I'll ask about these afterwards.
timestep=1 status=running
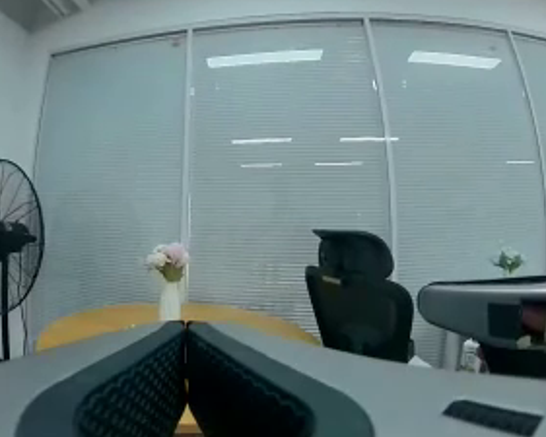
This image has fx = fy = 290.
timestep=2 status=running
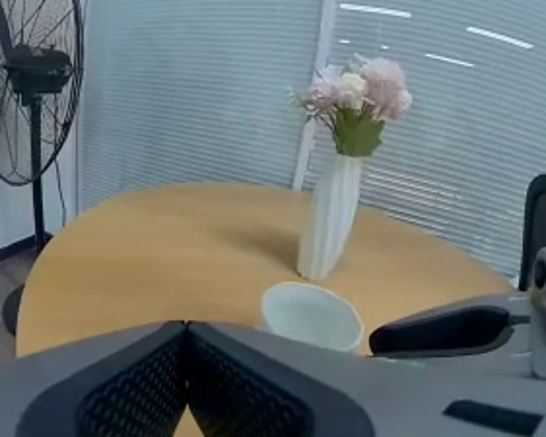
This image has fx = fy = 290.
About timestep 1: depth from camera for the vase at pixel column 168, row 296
0.97 m
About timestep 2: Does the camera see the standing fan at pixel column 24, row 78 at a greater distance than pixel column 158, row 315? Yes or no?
Yes
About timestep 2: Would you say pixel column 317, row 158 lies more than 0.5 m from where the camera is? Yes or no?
Yes
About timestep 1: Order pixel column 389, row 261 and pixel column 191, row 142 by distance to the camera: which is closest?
Pixel column 389, row 261
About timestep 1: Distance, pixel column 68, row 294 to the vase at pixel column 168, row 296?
1.08 m
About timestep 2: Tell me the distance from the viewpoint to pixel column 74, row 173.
1.31 m
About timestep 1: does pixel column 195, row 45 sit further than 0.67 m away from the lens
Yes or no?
Yes
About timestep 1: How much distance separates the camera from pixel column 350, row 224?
1.61 m
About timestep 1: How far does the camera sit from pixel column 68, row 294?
1.54 m
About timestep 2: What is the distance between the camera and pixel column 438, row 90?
0.88 m
